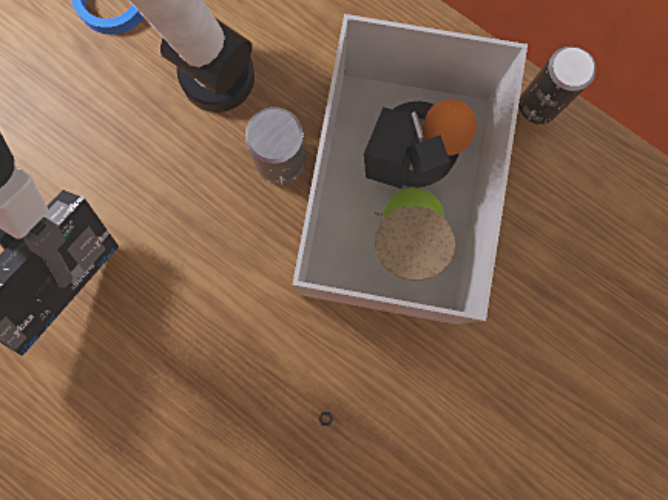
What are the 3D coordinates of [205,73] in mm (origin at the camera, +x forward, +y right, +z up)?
(815, -149, 205)

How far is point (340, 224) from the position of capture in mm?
908

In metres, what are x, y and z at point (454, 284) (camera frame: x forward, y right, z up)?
(0.900, 0.151, -0.043)

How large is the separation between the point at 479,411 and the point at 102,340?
1.567ft

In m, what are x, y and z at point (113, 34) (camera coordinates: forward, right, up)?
(0.940, -0.298, 0.290)

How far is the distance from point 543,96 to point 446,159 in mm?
156

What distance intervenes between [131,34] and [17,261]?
0.36 m

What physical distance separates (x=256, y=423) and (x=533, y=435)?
33.8cm

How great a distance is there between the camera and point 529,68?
940 millimetres

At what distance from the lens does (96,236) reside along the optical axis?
0.83 m

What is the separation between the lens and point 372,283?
899mm

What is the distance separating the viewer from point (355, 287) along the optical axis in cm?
89.8

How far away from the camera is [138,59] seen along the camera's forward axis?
93.6 centimetres

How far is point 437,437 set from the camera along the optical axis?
0.88m

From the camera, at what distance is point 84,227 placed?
0.81m

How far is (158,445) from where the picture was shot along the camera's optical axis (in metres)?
0.87
